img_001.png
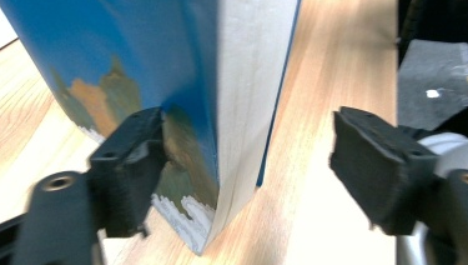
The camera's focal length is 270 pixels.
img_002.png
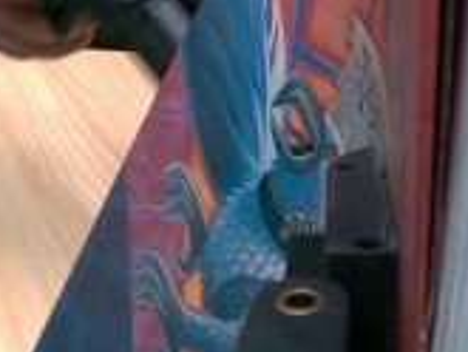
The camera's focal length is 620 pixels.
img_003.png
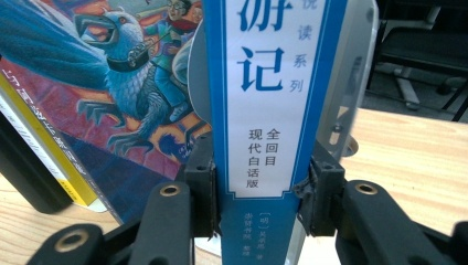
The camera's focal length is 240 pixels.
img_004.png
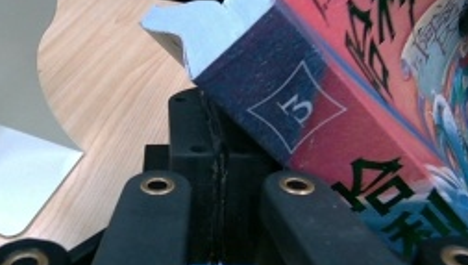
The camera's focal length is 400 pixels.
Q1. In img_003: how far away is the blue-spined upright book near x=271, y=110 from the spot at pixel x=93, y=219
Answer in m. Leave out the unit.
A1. 0.222

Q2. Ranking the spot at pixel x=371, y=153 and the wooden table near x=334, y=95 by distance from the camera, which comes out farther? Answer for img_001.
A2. wooden table near x=334, y=95

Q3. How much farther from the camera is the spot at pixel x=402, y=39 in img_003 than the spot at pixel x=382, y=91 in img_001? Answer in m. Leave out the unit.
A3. 0.941

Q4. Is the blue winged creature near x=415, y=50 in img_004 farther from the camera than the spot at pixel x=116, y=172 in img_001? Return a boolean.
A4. true

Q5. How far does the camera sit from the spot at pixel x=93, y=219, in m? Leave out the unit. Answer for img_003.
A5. 0.216

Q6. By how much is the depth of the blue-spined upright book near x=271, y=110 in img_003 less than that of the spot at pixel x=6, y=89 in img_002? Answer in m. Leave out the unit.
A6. 0.458

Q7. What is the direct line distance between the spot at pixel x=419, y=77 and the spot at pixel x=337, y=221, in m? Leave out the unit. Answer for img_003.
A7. 1.980

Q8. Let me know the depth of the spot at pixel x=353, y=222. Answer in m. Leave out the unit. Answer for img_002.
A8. 0.080

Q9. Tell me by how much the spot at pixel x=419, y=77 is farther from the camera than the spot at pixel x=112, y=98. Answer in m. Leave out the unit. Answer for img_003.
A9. 1.431

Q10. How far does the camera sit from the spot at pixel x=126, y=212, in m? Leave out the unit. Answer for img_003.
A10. 0.172

